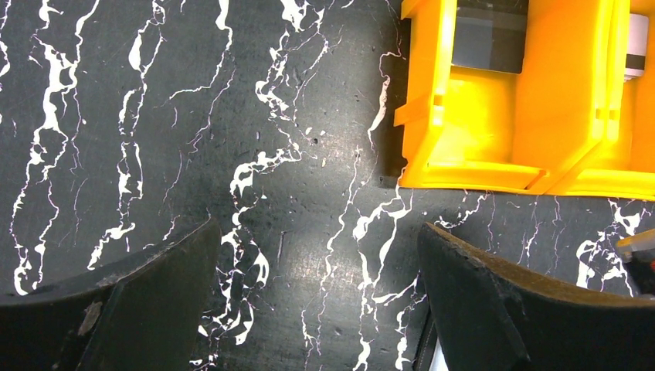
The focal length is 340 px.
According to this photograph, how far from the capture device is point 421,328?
292 millimetres

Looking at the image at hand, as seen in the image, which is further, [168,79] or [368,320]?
[368,320]

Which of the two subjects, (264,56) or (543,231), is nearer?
(264,56)

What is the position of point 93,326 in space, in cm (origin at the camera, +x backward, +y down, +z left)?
(-6.8, 2.8, 4.7)

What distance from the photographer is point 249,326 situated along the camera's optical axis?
0.27 m

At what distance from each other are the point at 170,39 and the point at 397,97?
0.19 m

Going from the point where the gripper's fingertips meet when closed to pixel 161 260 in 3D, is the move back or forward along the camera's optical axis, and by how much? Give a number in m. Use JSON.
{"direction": "back", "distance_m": 0.053}

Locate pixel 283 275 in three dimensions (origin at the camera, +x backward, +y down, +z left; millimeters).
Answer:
(-276, 72, 31)

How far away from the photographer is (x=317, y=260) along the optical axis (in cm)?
27.9

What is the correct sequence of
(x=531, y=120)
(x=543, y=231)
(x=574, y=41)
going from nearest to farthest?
(x=574, y=41), (x=531, y=120), (x=543, y=231)

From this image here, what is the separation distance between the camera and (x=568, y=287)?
0.08 metres

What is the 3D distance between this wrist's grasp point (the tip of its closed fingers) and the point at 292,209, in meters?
0.13

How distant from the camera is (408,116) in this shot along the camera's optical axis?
0.25 m

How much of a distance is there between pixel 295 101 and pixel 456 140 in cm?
14.0

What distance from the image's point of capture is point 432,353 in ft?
0.94

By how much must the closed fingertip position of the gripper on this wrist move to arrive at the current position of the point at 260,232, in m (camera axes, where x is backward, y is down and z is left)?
(-0.123, 0.018, 0.047)

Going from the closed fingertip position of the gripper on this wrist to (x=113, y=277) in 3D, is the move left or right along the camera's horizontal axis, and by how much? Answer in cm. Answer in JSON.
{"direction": "left", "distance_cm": 5.1}

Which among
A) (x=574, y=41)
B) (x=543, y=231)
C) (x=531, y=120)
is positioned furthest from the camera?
(x=543, y=231)

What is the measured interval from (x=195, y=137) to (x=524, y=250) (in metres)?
0.30

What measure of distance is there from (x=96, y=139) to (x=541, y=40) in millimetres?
359

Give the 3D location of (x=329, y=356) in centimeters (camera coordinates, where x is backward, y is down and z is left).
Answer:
(-28.3, 14.3, -0.7)

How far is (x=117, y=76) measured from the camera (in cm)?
25.5

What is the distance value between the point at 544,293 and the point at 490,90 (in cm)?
26.2

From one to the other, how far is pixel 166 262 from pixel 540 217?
1.045 feet

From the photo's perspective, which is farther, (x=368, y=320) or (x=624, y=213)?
(x=624, y=213)

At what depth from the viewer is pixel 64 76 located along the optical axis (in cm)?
25.1

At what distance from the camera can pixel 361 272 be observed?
284 millimetres
